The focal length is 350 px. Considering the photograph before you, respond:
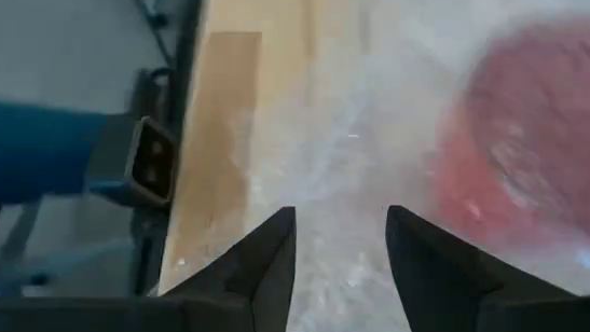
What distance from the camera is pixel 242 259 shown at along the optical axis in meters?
0.070

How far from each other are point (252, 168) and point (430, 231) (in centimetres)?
16.6

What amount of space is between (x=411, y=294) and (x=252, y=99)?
200mm

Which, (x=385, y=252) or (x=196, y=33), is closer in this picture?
(x=385, y=252)

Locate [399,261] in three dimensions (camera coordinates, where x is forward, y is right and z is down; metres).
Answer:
(0.093, 0.028, 0.026)

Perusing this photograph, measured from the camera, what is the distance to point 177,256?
0.219 m

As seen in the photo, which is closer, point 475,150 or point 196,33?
point 475,150

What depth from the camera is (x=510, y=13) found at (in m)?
0.264

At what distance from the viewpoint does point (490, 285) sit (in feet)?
0.194

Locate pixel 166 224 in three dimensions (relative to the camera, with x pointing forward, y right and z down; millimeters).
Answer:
(228, -82, 38)

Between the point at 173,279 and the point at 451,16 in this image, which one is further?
the point at 451,16

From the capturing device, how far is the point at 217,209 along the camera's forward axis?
22.8cm

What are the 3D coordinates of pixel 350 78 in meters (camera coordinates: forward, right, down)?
(0.257, 0.041, -0.065)

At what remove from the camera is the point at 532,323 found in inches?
1.78

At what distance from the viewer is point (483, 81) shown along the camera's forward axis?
0.798 feet

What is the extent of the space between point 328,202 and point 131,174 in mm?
115

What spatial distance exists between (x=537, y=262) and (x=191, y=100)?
0.823ft

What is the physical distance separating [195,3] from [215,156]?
0.147m

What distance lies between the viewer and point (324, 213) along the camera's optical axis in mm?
219

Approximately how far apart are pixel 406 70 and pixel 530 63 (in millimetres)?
90

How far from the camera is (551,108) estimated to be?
0.230 meters
